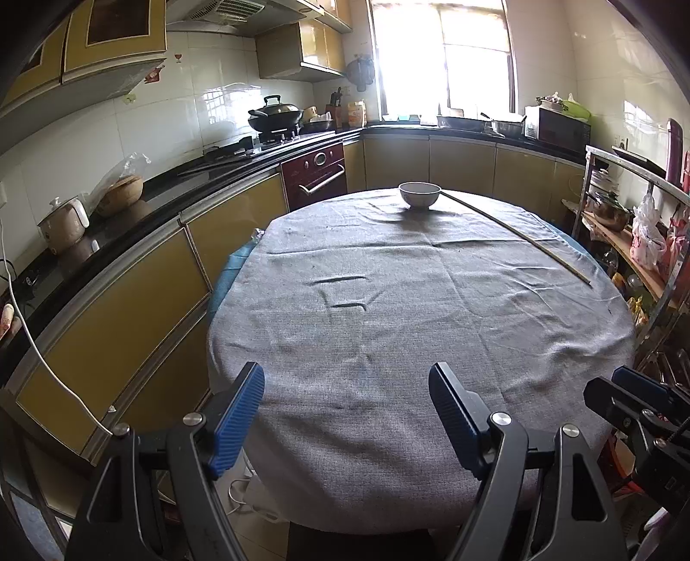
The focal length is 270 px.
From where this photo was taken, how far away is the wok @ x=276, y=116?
105.1 cm.

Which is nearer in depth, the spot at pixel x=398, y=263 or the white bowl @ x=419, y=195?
The spot at pixel x=398, y=263.

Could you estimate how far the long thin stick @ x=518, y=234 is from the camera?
53.9 cm.

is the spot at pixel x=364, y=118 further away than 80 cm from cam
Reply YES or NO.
YES.

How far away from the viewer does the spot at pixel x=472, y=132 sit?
126.3 cm.

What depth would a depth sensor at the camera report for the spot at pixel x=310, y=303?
41.2 cm.

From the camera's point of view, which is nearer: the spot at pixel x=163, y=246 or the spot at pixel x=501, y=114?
The spot at pixel x=163, y=246.

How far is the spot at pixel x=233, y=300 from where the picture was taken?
42.8 cm.

